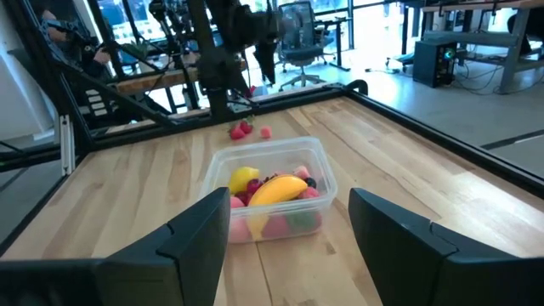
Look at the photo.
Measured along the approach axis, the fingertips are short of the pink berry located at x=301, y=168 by 28.5 cm.
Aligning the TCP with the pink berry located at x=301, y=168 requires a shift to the right.
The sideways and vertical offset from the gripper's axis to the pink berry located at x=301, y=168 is 3.4 cm right and 11.1 cm down.
